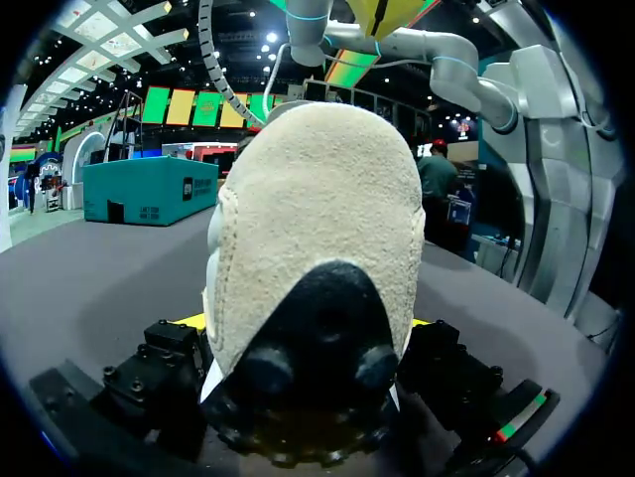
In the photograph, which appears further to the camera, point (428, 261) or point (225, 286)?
point (428, 261)

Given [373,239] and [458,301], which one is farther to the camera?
[458,301]

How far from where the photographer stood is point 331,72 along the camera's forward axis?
3.759 m

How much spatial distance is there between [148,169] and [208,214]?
228 mm

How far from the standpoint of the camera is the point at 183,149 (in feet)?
13.851

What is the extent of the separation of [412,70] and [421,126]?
2.729 meters

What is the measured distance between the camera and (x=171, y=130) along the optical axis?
12.928 feet

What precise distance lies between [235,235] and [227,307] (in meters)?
0.020

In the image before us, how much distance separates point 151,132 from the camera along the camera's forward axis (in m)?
3.739

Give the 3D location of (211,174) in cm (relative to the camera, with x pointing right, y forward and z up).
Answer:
(-31.6, 59.9, 20.3)

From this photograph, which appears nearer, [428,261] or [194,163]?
[428,261]

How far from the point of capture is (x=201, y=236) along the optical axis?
12.86 inches

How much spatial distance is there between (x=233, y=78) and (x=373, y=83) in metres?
3.327

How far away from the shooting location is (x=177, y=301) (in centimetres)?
14.4

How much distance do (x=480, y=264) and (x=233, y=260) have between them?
127.6 cm

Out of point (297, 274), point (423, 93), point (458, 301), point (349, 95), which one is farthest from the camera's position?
point (423, 93)

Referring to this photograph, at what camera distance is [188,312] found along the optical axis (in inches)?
5.31

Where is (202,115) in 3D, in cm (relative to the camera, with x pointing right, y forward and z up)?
(-265.3, 404.4, 300.7)

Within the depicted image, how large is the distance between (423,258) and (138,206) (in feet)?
1.844

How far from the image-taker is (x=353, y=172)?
0.188ft

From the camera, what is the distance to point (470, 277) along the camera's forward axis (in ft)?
0.837

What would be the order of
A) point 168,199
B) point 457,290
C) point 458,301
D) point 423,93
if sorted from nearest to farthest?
point 458,301 < point 457,290 < point 168,199 < point 423,93

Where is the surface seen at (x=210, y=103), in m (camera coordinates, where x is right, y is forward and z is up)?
(-2.464, 3.989, 3.309)
